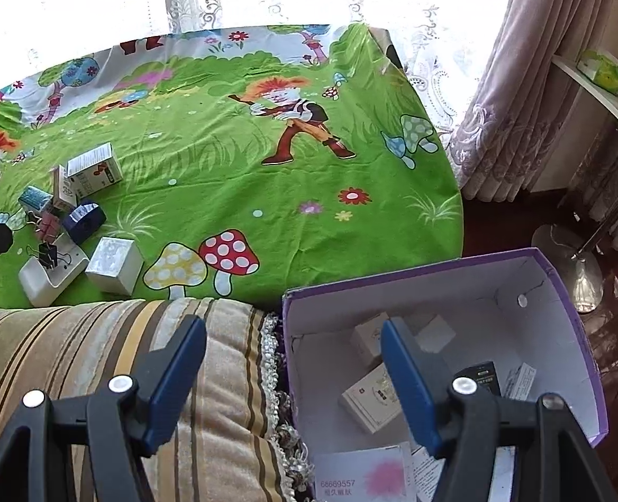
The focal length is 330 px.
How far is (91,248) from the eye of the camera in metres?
0.305

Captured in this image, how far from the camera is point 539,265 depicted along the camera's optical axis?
0.313 meters

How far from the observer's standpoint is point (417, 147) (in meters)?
0.380

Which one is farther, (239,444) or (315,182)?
(315,182)

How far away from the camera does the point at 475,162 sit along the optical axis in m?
0.957

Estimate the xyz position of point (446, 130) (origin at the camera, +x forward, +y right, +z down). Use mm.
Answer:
(1057, 508, -433)

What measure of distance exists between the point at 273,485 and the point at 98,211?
0.326m

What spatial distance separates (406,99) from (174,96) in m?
0.396

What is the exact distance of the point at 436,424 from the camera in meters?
0.068

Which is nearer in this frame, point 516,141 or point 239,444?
point 239,444

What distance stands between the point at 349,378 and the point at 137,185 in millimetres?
339

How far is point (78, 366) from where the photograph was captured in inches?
6.09

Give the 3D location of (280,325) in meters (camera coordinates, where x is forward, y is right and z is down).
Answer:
(0.285, -0.025, 0.066)

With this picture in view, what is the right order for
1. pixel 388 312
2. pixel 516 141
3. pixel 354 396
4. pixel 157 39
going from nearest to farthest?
pixel 354 396, pixel 388 312, pixel 157 39, pixel 516 141

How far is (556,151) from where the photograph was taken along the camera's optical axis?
0.970 m

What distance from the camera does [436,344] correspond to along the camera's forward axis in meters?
0.319

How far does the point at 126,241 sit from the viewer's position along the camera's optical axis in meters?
0.272

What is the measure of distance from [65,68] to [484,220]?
1443mm

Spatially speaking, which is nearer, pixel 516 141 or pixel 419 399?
pixel 419 399

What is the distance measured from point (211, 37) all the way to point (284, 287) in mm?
614

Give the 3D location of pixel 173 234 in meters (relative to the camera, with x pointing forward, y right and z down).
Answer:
(0.320, -0.141, -0.017)

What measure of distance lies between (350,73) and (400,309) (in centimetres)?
39.3

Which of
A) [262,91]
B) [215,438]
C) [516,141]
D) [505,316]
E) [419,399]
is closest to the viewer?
[419,399]
